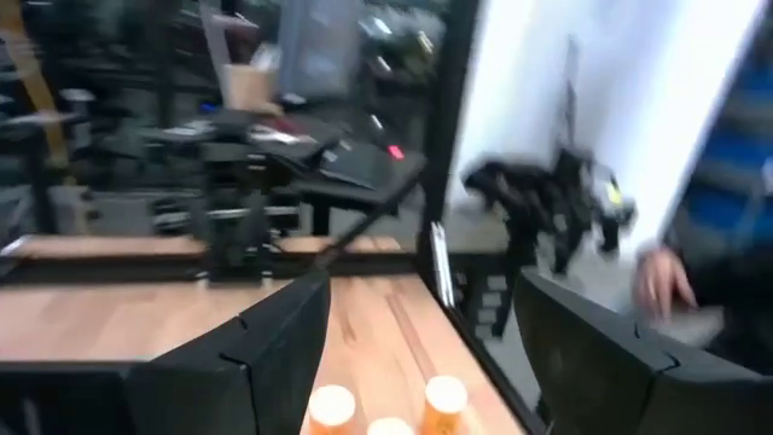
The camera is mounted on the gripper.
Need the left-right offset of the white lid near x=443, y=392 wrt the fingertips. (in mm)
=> Right 50 millimeters
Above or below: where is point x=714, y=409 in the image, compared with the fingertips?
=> Below
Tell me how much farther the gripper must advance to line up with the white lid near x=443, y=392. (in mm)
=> About 253 millimeters
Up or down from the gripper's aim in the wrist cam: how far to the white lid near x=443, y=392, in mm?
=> Down 278 millimeters
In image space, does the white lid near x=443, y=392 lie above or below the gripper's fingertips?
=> Below
